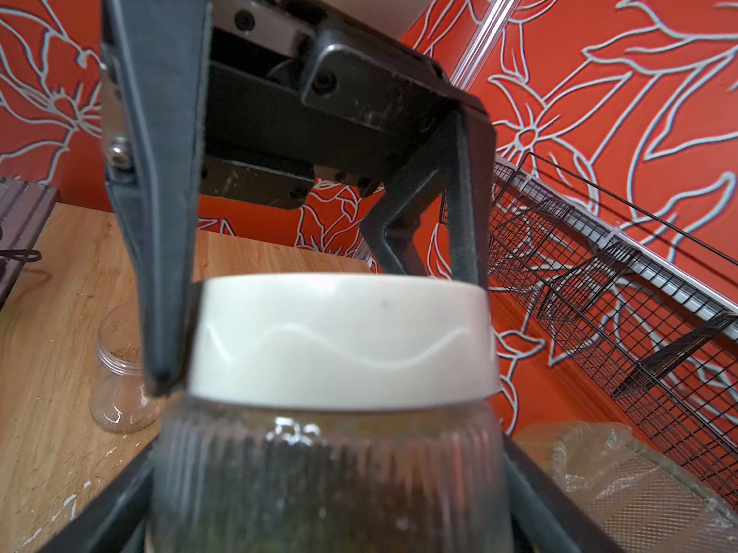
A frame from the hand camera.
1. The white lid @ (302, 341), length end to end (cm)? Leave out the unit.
6.6
